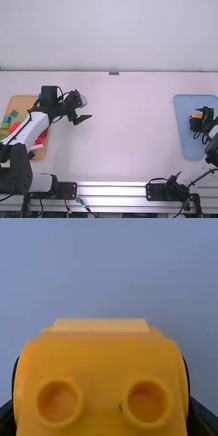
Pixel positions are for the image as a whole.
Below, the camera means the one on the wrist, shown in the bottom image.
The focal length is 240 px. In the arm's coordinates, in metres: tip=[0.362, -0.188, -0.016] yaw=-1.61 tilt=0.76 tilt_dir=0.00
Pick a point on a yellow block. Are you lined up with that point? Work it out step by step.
Yellow block: at (101, 368)
Spot straight below the gripper: (101, 410)
Error right in the picture ≈ 0.002 m
Error up in the picture ≈ 0.012 m
Picture right, in the arm's axes = (cos(yaw), sin(yaw)) = (cos(-1.61), sin(-1.61)) = (-0.039, -0.999)
Picture up, in the arm's axes = (-sin(yaw), cos(yaw)) = (0.999, -0.039)
Move = error right × picture right + error up × picture up = 0.002 × (-0.039, -0.999) + 0.012 × (0.999, -0.039) = (0.012, -0.002) m
New position = tip + move = (0.362, -0.188) + (0.012, -0.002) = (0.374, -0.190) m
Length of the move = √(0.012² + (-0.002)²) = 0.012 m
Lined up (within 0.02 m)? 0.012 < 0.02, so yes
